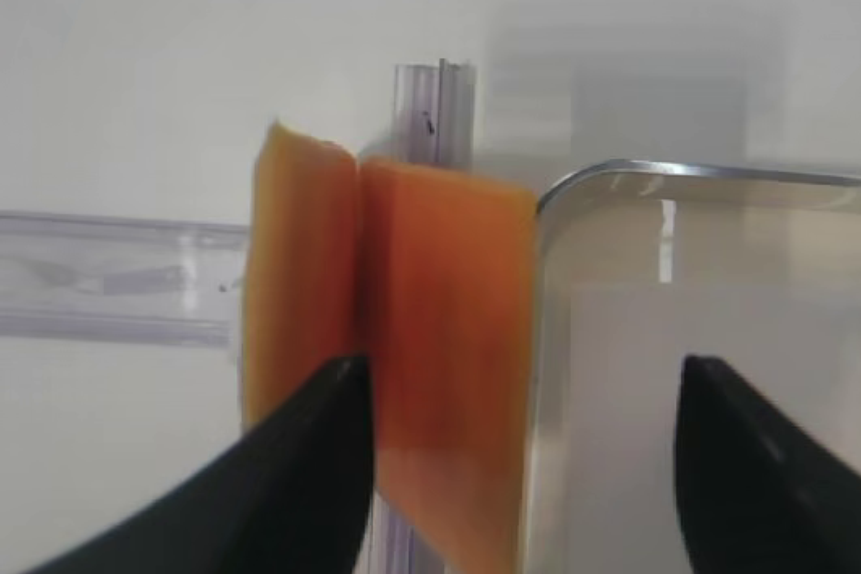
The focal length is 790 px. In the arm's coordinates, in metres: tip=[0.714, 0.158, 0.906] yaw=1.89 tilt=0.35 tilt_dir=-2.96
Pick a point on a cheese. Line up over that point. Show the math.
Cheese: pixel (438, 354)
Spot straight below the gripper: (517, 349)
Offset right in the image ≈ -0.015 m
Offset up in the image ≈ -0.005 m
Image right, in the arm's axes = (cos(yaw), sin(yaw)) = (cos(1.89), sin(1.89)) = (-0.314, 0.949)
Image up, in the arm's axes = (-sin(yaw), cos(yaw)) = (-0.949, -0.314)
Move = offset right * image right + offset up * image up = -0.015 * (-0.314, 0.949) + (-0.005) * (-0.949, -0.314) = (0.009, -0.013) m
New position = tip + move = (0.714, 0.158) + (0.009, -0.013) = (0.723, 0.145) m
Length of the move = sqrt(0.009^2 + (-0.013)^2) = 0.016 m
Lined up before the move (within 0.02 m)? 0.016 < 0.02, so yes
